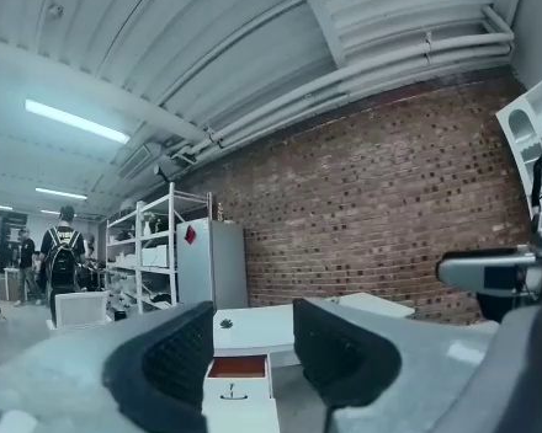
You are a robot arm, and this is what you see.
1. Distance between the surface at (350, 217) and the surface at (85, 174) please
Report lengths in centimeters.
449.6 centimeters
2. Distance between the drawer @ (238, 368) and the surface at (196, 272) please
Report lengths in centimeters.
91.7 centimeters
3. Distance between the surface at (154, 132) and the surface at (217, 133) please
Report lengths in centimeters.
102.5 centimeters
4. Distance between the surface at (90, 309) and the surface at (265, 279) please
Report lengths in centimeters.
159.0 centimeters
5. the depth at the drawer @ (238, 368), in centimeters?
83.4 centimeters
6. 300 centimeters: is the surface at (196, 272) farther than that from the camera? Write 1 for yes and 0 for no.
0
